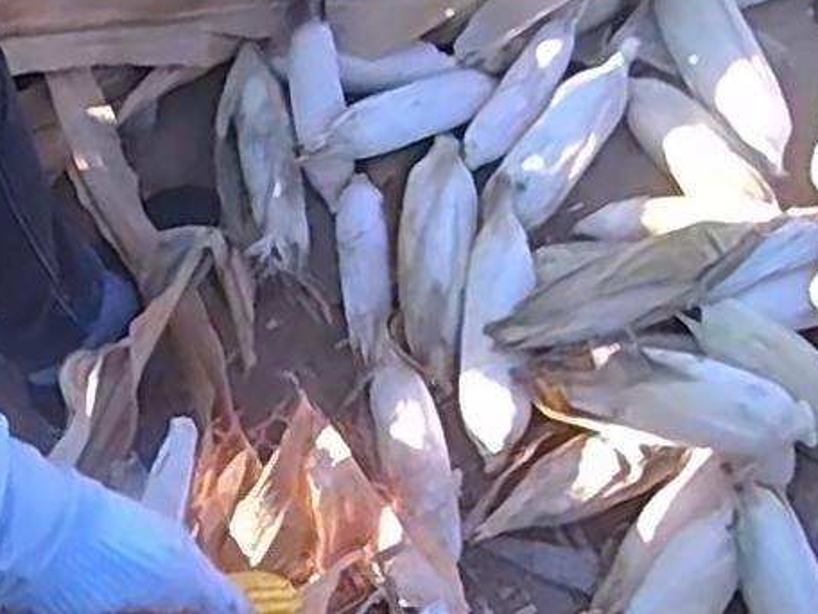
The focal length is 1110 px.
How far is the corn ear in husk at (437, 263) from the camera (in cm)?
94.5
